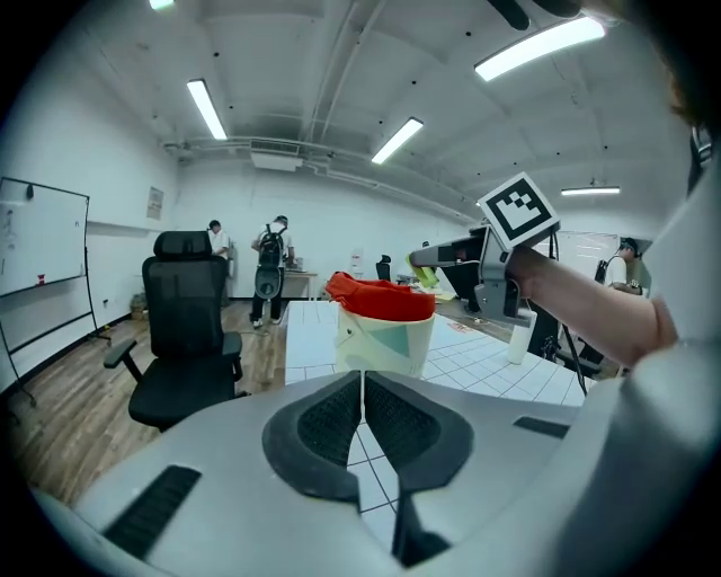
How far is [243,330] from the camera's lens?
2012 millimetres

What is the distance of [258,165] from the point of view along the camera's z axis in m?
2.73

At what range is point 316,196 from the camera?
3.44 m

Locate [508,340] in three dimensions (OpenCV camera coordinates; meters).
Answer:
(2.513, 0.894, 2.324)

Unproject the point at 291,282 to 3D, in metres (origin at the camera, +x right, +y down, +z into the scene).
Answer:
(-1.524, -0.142, 3.513)

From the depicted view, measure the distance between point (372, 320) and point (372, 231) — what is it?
4.04 metres

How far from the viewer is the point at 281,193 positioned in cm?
317.2

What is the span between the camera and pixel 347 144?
2959mm

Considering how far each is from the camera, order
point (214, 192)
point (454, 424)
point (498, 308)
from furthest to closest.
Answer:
point (214, 192) → point (498, 308) → point (454, 424)

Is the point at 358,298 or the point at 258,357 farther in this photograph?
the point at 258,357

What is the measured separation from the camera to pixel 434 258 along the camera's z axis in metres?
0.22

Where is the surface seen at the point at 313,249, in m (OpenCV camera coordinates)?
(-1.054, -0.861, 3.601)

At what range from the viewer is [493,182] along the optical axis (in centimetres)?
343.8

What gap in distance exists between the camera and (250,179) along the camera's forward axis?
2.88 m

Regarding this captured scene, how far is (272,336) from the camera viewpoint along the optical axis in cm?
200.9

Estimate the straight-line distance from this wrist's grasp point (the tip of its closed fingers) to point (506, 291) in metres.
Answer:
0.17

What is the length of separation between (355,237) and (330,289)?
3.82 metres

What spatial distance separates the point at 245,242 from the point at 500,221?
400.2 centimetres

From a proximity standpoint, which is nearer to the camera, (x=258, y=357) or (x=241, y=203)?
(x=258, y=357)

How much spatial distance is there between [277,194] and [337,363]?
3989 mm

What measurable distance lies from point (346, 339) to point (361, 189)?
427.4cm

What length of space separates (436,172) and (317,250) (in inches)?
147.77

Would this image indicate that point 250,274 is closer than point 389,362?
No

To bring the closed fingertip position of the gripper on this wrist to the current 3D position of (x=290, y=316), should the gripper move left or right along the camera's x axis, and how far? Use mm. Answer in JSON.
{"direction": "left", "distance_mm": 334}

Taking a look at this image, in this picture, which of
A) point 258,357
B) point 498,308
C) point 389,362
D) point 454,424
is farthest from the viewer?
point 258,357

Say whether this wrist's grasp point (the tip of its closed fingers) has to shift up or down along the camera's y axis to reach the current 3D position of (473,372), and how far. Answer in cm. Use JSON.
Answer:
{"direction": "down", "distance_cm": 18.0}

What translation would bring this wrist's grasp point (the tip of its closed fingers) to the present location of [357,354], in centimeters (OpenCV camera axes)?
(-1.5, 4.8, 14.4)
